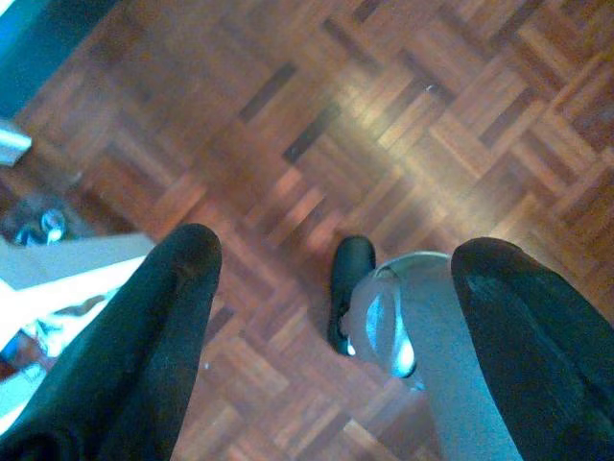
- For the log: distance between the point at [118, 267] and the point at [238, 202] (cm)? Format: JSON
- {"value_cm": 22.1}
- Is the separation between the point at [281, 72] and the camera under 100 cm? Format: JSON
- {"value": true}
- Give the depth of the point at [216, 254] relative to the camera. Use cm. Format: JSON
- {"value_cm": 9.8}
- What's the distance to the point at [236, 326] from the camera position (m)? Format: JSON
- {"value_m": 0.657}
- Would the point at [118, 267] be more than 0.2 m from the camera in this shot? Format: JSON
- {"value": true}
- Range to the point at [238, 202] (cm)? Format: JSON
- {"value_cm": 65.0}
